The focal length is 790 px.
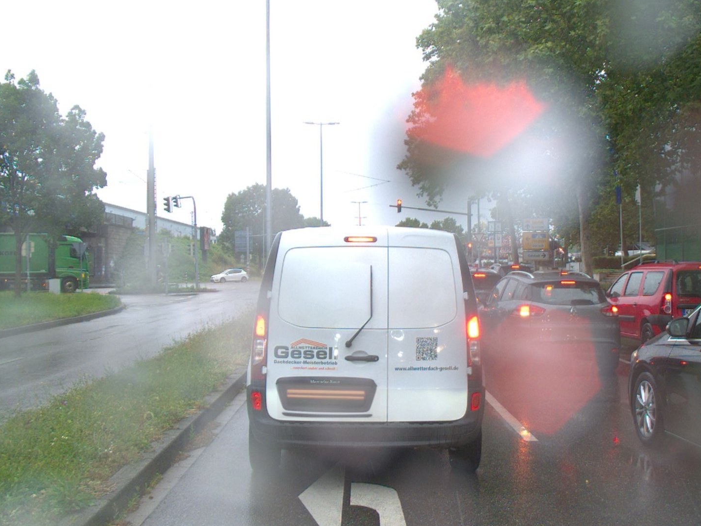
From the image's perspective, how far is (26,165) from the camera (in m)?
31.1

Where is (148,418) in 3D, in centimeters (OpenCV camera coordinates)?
(-178, 131, 706)

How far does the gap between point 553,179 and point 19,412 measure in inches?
1064

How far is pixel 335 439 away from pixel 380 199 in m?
1.60

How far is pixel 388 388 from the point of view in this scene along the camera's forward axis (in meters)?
5.42

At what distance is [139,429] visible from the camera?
6341 millimetres

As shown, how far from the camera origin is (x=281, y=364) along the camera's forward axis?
18.1 ft

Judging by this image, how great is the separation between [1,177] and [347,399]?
34094 millimetres

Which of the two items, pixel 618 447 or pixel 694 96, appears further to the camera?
pixel 694 96

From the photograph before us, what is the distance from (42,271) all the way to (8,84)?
22483mm

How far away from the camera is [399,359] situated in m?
5.45

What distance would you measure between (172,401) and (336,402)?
7.64ft

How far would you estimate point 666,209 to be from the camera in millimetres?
47846

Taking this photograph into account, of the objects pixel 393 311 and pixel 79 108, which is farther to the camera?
pixel 79 108

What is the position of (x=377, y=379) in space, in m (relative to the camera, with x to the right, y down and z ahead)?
(0.19, 0.76, 5.45)

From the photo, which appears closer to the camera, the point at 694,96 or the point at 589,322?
the point at 589,322

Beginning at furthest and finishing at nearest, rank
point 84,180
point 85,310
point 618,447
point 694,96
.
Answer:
1. point 84,180
2. point 85,310
3. point 694,96
4. point 618,447

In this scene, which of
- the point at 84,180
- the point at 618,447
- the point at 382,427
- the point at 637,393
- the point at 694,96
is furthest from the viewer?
the point at 84,180

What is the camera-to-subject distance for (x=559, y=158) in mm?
33121

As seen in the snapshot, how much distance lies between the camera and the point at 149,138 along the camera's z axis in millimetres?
52972

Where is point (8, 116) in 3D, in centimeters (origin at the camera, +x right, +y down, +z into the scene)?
(-1303, -531, 3064)

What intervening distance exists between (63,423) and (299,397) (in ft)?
7.86

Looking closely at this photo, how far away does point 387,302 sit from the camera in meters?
5.49
